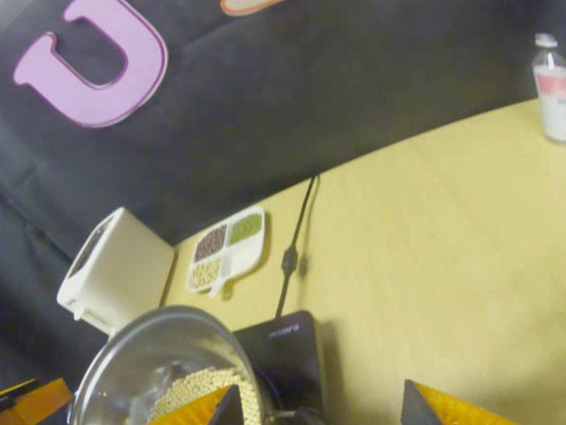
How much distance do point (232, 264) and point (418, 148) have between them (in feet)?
1.199

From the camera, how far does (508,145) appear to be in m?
0.371

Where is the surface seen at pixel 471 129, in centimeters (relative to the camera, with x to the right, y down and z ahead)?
(30.6, -17.3, 44.4)

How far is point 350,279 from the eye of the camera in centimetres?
34.9

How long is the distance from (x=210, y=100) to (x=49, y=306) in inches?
25.14

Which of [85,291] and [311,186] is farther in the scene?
[311,186]

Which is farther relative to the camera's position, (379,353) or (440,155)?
(440,155)

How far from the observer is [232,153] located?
51.1 cm

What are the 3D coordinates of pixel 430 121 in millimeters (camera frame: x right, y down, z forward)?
(239, -183, 468)

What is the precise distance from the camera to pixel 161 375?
0.865ft

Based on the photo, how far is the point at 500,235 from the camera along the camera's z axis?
0.277 metres

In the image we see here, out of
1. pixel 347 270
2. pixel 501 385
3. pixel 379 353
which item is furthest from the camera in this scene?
pixel 347 270

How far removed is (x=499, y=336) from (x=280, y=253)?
0.317 metres

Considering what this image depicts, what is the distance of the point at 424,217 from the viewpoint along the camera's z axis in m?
0.359

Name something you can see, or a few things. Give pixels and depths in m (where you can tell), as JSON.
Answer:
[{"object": "cooktop", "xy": [291, 345], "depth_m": 0.253}, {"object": "pot", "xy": [150, 359], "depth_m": 0.266}, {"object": "bottle", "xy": [556, 95]}, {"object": "yellow table", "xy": [521, 276], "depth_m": 0.230}]

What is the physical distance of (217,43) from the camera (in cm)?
37.9

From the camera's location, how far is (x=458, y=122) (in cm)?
47.4

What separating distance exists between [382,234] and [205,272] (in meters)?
0.284
